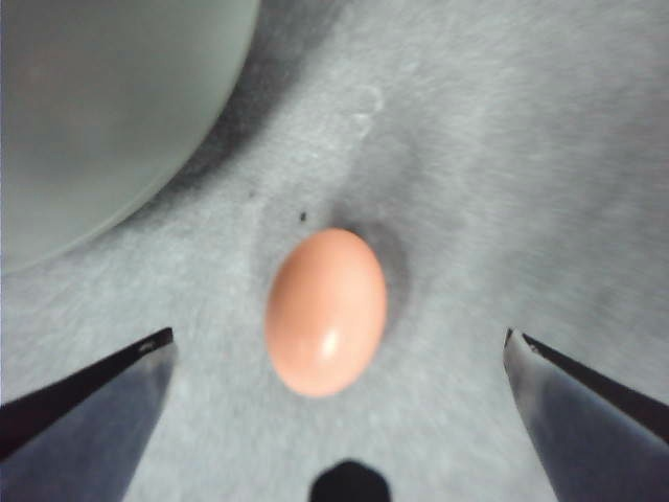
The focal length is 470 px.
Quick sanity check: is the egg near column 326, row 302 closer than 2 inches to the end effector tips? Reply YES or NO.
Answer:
YES
